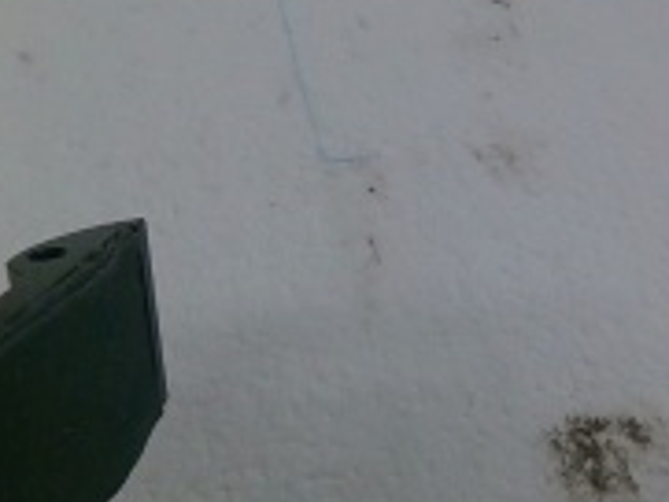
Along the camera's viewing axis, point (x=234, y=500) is 14.9 cm out.
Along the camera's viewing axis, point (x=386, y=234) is 17.9 cm out.
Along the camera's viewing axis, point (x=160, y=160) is 18.5 cm out.
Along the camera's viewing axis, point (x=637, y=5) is 22.5 cm out.
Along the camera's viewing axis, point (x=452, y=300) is 17.1 cm out.
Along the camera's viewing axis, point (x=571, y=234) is 18.2 cm out.
